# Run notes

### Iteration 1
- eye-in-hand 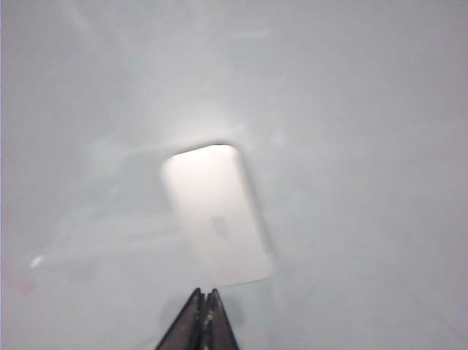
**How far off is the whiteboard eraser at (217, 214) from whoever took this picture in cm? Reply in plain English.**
27.3 cm or so.

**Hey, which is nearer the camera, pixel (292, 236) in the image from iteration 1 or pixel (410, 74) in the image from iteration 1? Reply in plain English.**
Pixel (410, 74) in the image from iteration 1.


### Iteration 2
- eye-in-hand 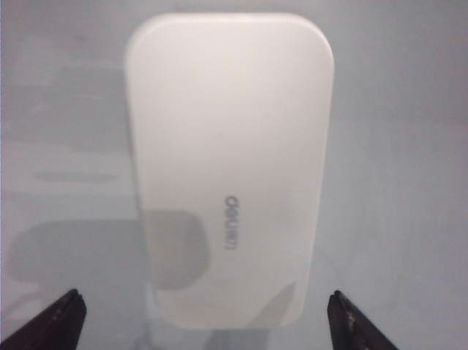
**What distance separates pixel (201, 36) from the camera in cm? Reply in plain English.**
Around 9.3 cm.

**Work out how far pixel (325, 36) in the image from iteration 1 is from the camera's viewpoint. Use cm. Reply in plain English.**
It's 25.1 cm away.

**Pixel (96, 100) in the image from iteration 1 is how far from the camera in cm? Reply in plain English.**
Roughly 27.1 cm from the viewpoint.


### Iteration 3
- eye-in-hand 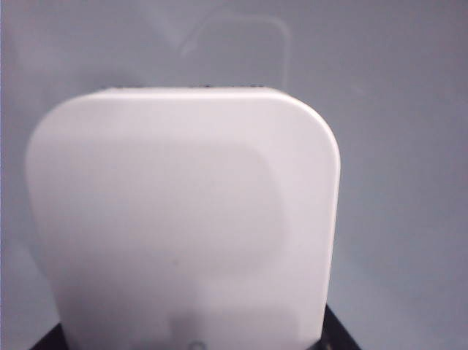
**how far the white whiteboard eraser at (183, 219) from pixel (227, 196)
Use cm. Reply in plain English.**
About 1.1 cm apart.


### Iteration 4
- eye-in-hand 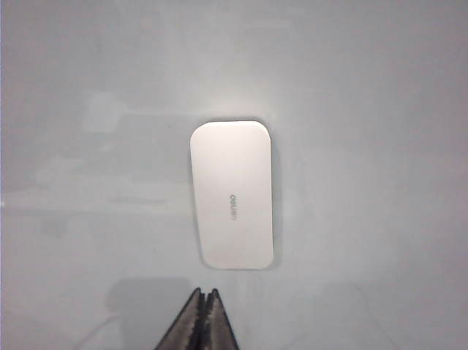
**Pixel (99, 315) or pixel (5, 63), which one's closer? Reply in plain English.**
It looks like pixel (5, 63) is nearer.

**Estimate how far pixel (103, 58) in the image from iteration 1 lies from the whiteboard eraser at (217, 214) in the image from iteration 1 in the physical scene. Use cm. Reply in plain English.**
~15.2 cm

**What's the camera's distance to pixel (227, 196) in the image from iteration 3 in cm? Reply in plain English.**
Looks like 7.0 cm.

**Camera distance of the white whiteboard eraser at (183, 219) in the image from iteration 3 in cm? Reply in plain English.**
That's 7.1 cm.

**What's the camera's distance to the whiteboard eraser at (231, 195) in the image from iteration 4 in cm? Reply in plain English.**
I'd say 26.1 cm.

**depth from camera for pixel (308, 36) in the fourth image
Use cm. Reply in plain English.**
Its depth is about 24.3 cm.

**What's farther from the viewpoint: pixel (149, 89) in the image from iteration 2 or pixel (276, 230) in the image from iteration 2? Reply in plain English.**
Pixel (276, 230) in the image from iteration 2 lies farther out.

